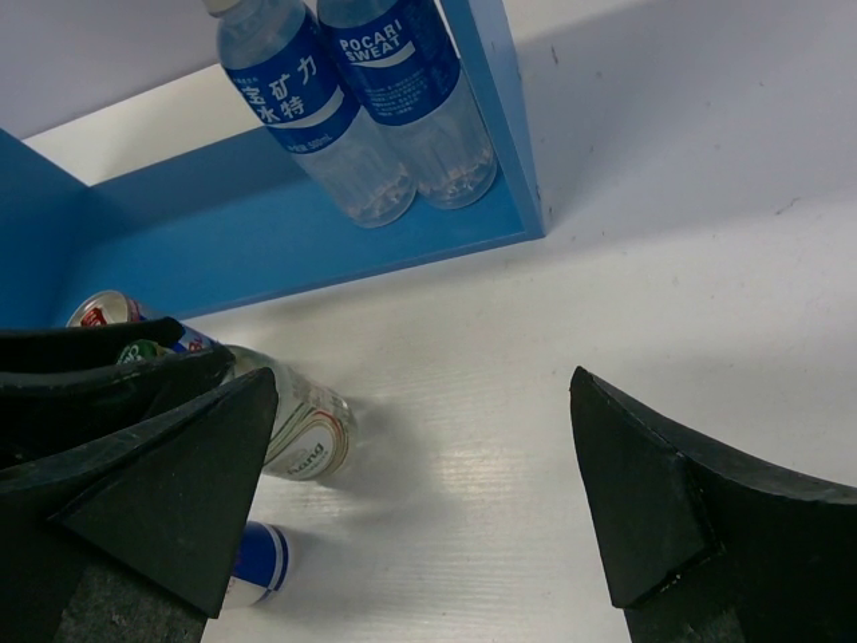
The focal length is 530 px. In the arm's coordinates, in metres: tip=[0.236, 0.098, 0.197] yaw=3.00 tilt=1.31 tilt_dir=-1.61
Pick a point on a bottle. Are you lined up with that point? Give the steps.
Bottle: at (275, 59)
Where the gripper would land, going straight down: (549, 474)
Error right in the picture ≈ -0.102 m
Error up in the picture ≈ 0.201 m
Picture right, in the arm's axes = (cos(yaw), sin(yaw)) = (cos(3.00), sin(3.00)) = (-0.990, 0.141)
Picture up, in the arm's axes = (-sin(yaw), cos(yaw)) = (-0.141, -0.990)
Move = error right × picture right + error up × picture up = -0.102 × (-0.990, 0.141) + 0.201 × (-0.141, -0.990) = (0.073, -0.213) m
Goal = tip + move = (0.236, 0.098) + (0.073, -0.213) = (0.309, -0.115) m
Distance to move = √(0.073² + (-0.213)²) = 0.225 m
Lined up (within 0.02 m)? 0.225 ≥ 0.02, so no
